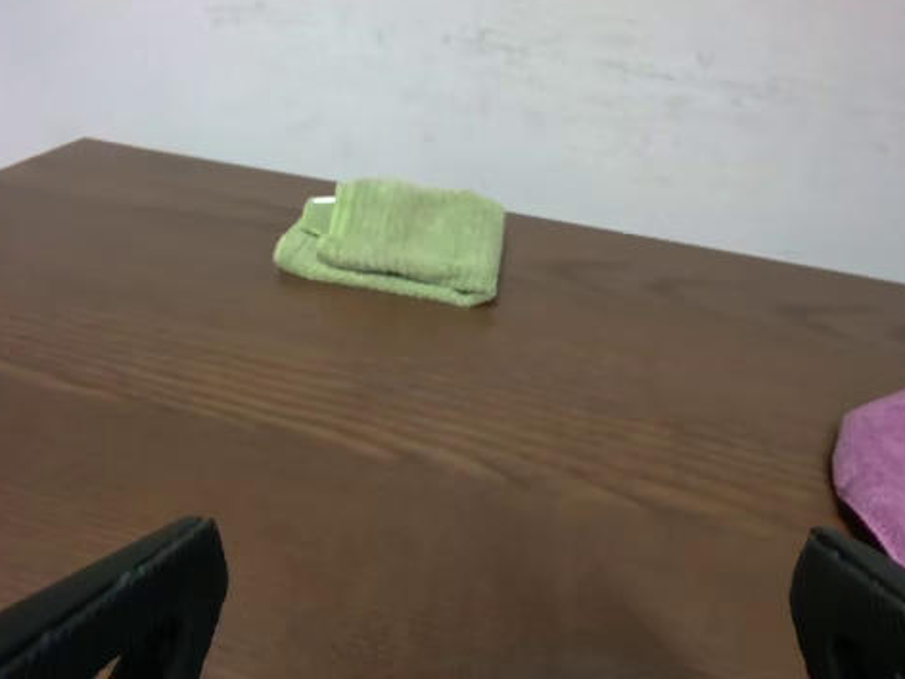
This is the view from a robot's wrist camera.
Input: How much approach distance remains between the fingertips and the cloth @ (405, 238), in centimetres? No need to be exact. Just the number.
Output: 39
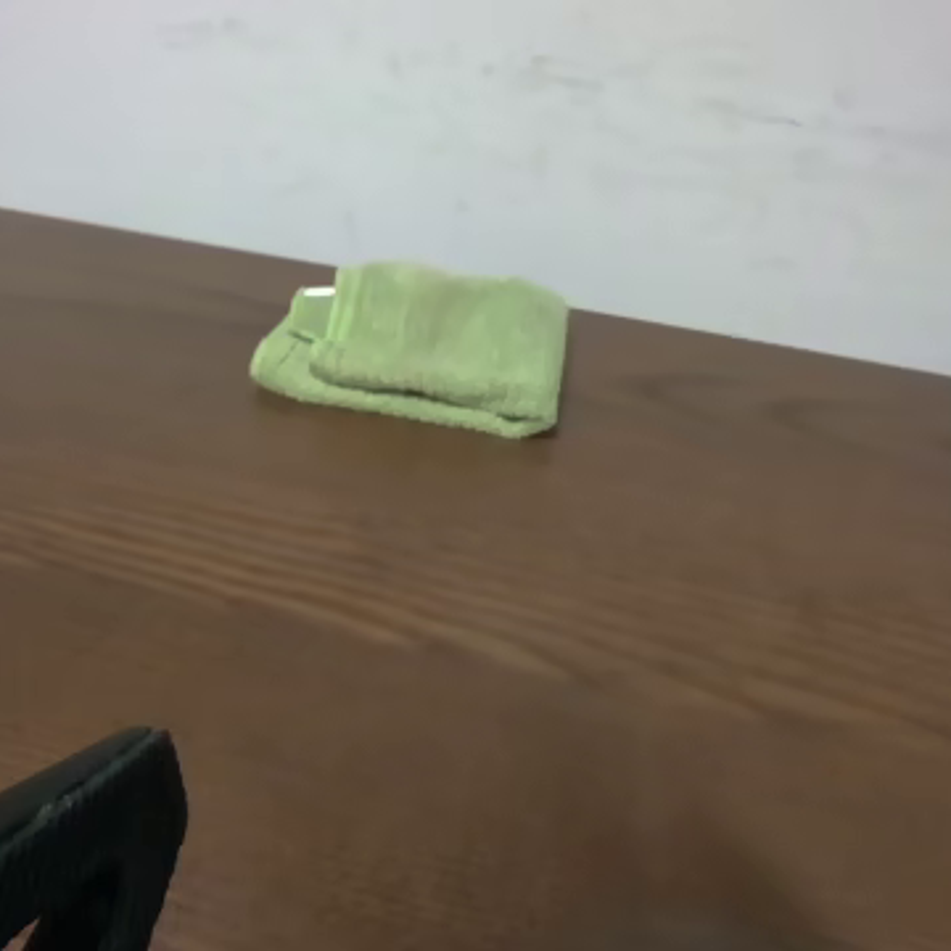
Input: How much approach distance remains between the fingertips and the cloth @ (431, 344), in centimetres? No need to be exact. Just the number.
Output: 39
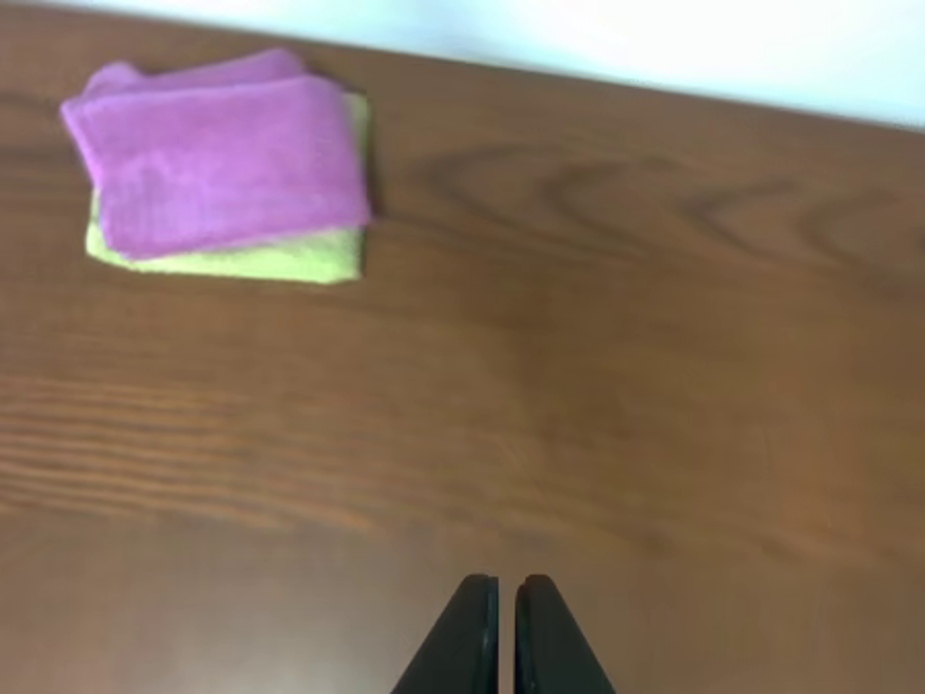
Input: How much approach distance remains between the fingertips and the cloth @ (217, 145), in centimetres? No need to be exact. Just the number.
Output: 34
